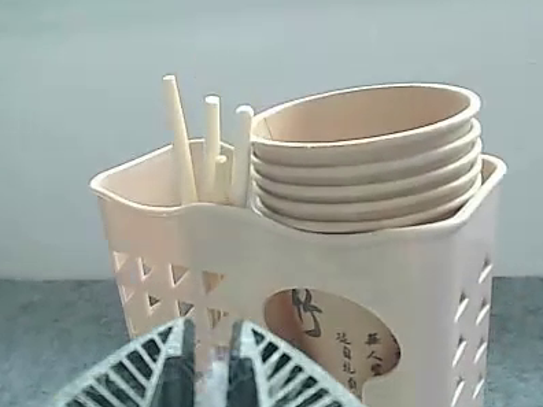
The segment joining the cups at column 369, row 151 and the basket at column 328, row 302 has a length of 6 cm.
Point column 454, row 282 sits 19 cm from the camera.
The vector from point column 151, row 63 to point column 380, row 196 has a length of 33 cm.
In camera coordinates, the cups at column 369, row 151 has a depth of 17 cm.
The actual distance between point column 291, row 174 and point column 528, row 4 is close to 30 cm.
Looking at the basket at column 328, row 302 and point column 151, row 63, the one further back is point column 151, row 63.
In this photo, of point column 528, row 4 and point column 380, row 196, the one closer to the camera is point column 380, row 196.
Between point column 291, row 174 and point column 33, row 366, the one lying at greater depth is point column 33, row 366.
